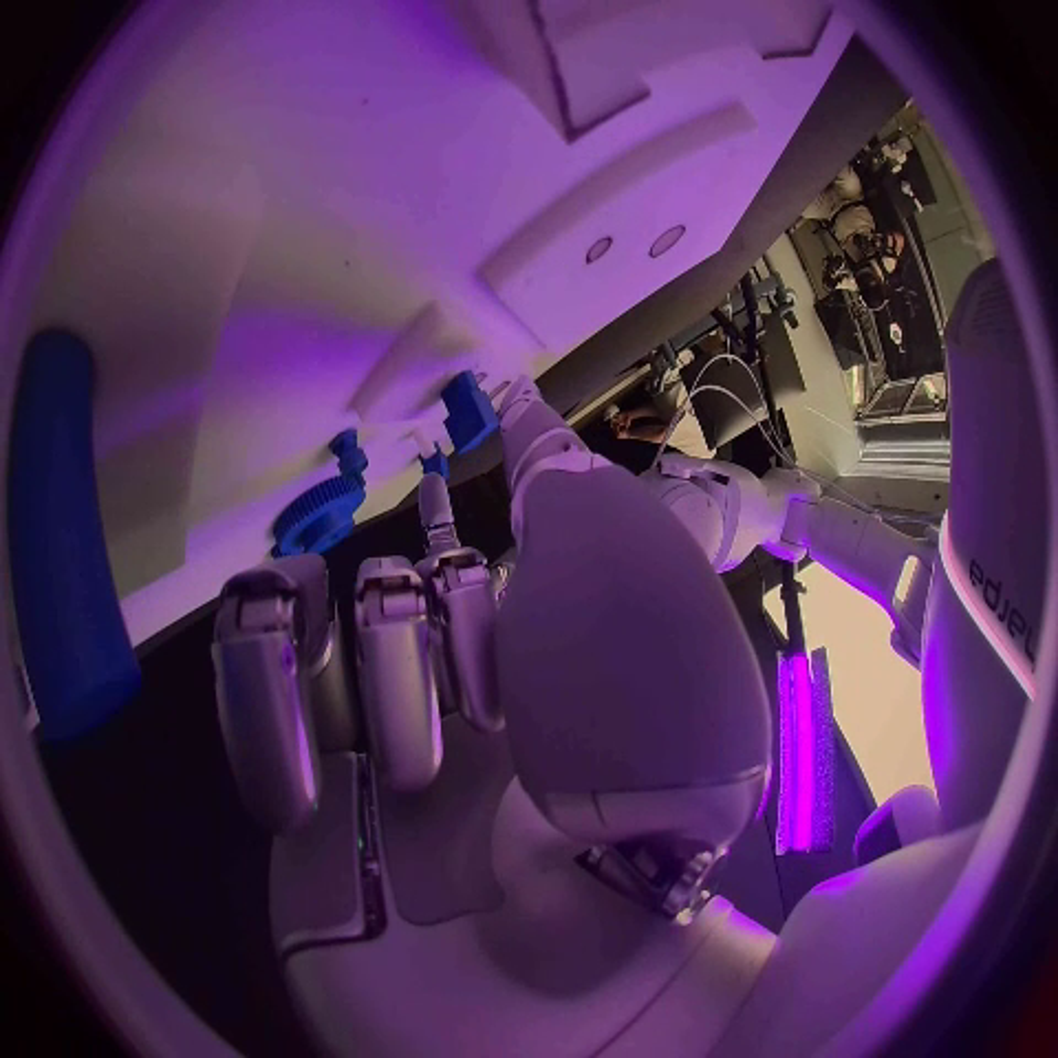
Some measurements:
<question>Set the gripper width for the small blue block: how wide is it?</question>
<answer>2.4 cm</answer>
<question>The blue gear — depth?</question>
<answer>14.3 cm</answer>
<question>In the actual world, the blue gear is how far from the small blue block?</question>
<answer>9.7 cm</answer>
